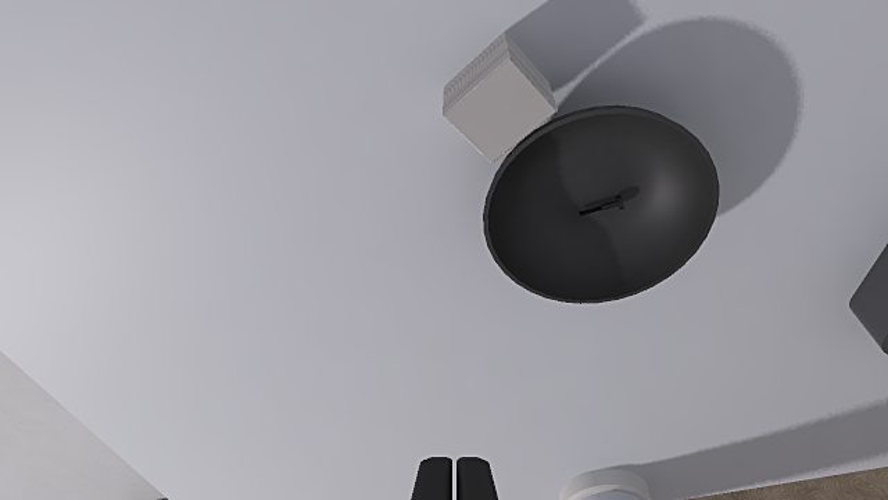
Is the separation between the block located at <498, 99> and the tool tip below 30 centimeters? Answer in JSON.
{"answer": true}
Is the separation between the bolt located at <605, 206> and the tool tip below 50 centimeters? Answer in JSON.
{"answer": true}
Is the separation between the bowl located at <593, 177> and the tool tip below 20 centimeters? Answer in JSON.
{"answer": false}
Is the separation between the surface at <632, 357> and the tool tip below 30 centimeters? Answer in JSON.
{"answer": false}
